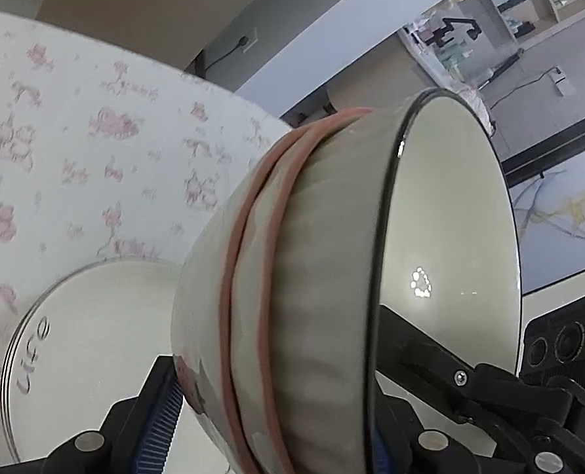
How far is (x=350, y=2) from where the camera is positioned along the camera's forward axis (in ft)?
3.675

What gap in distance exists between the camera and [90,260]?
11.73 inches

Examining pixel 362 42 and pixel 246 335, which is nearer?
pixel 246 335

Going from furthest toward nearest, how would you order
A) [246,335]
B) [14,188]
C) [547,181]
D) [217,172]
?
[547,181] → [217,172] → [14,188] → [246,335]

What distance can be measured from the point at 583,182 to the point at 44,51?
209.7cm

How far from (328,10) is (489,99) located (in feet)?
4.101

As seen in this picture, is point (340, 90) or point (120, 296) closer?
point (120, 296)

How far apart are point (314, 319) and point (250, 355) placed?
1.6 centimetres

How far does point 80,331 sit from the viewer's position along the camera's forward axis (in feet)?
0.838

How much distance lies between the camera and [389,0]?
1.117 m

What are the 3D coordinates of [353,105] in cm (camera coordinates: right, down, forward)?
(25.2, -53.4, 155.7)

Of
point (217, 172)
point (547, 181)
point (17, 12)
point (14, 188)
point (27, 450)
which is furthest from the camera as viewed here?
point (547, 181)

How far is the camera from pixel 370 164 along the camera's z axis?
0.072 metres

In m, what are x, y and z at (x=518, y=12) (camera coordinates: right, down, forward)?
(1.148, -1.132, 1.551)

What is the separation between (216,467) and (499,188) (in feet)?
0.986

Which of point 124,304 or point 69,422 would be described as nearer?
point 69,422

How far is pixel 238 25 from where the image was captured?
154.8 centimetres

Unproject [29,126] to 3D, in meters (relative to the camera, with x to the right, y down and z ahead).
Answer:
(-0.233, -0.104, 0.297)

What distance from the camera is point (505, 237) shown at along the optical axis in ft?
0.465

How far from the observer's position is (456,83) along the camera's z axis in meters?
1.768

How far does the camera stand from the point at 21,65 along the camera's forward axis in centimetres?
30.9

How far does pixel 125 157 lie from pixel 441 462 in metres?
0.375

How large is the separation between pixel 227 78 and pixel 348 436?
1.605m
